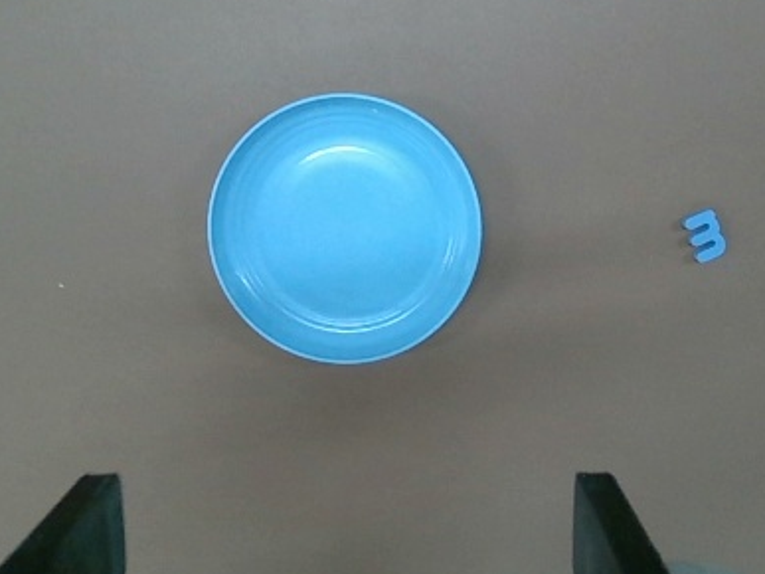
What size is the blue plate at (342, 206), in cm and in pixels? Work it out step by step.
Real size ≈ 19.6 cm
Opposite edges: (249, 132), (440, 324)
Apparent size = sqrt((440 - 249)^2 + (324 - 132)^2) = 271 px
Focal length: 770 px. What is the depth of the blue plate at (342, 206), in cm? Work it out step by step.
Distance from the camera = focal length * real size / apparent size = 770 * 19.6 / 271 = 55.7 cm
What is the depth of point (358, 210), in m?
0.569
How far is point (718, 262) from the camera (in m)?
0.583
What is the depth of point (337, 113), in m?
0.555
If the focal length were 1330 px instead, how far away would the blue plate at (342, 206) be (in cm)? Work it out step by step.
Distance from the camera = focal length * real size / apparent size = 1330 * 19.6 / 271 = 96.2 cm
